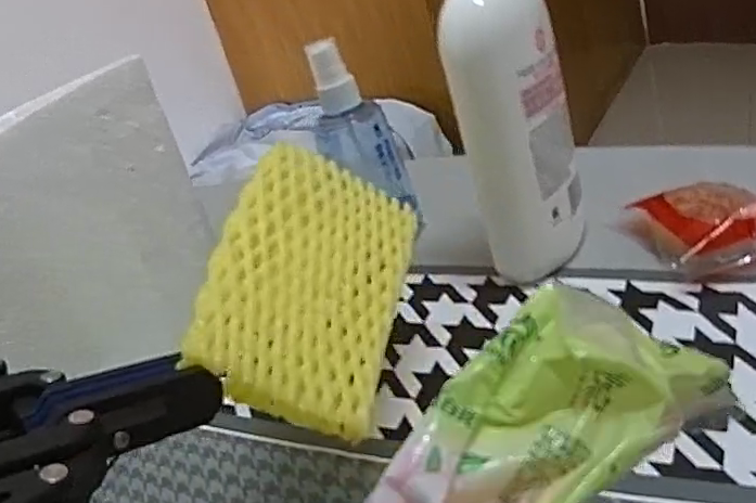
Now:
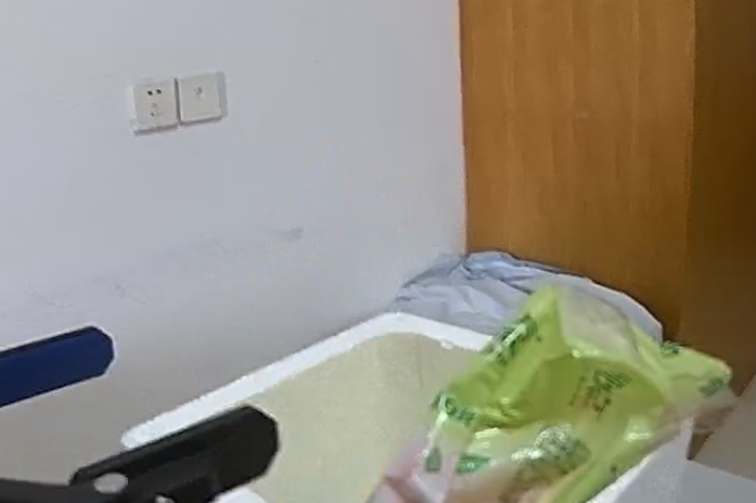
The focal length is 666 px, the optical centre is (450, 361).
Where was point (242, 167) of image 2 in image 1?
[3, 110]
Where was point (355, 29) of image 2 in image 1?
out of view
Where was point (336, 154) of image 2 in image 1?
[88, 69]
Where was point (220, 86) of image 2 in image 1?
out of view
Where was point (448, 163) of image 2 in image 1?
[202, 42]
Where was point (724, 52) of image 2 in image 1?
out of view
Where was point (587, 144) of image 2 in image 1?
out of view
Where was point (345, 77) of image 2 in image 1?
out of view
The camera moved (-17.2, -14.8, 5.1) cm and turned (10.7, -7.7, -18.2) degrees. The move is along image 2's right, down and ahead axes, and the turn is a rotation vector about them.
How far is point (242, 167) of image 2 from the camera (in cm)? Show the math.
In image 1: (3, 110)
Lens distortion: too large to triangulate
Estimated depth ≈ 113.8 cm
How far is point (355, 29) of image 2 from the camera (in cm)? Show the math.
In image 1: out of view, so can't triangulate
Estimated depth ≈ 123.4 cm
